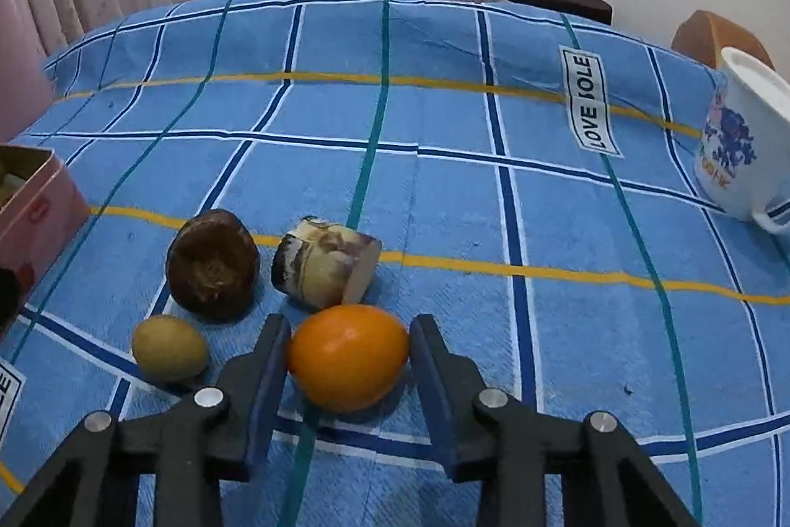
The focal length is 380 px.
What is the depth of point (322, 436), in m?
0.113
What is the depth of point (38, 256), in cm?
15.9
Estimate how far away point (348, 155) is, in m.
0.215
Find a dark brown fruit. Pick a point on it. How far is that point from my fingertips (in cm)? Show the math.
Where the fingertips would meet: pixel (350, 331), depth ≈ 12.9 cm
Dark brown fruit: pixel (213, 257), depth ≈ 14.0 cm
Forward = object depth - fingertip depth = 14.0 - 12.9 = 1.1 cm
Right of the fingertips ≈ -5.2 cm
Down from the fingertips ≈ -2.5 cm
Distance = sqrt(forward^2 + right^2 + down^2) = sqrt(1.1^2 + (-5.2)^2 + (-2.5)^2) = 5.9 cm
